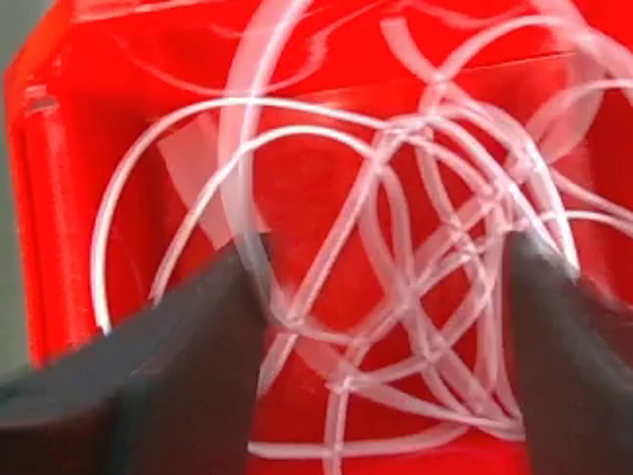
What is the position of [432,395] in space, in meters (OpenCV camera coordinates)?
(0.031, 0.041, 0.205)

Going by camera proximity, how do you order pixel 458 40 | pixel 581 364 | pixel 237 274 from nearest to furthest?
pixel 581 364 → pixel 237 274 → pixel 458 40

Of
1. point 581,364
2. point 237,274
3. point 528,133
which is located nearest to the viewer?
point 581,364

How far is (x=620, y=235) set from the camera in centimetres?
19.7

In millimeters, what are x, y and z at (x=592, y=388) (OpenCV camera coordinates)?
(29, 16, 80)

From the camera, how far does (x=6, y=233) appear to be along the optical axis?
22.4 centimetres

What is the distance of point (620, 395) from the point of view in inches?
2.85

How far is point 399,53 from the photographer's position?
18.2 cm

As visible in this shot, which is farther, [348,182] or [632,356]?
[348,182]

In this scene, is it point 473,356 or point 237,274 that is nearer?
point 237,274

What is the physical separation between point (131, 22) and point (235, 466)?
8.2 centimetres

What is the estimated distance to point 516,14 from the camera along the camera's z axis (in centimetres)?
15.9

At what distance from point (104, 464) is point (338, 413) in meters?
0.15

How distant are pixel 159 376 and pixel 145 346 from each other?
0.036 ft

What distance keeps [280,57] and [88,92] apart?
0.04 meters

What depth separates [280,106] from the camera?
20.7 cm

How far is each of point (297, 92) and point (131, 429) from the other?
0.14 m

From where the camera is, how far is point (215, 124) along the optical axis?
210mm

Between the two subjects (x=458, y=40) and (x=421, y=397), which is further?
(x=421, y=397)

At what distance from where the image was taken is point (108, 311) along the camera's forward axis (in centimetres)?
18.5

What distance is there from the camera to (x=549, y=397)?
10.1 cm

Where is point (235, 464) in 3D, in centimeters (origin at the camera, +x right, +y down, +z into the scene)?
(-1.1, 3.2, 11.5)

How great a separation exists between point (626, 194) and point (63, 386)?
157mm
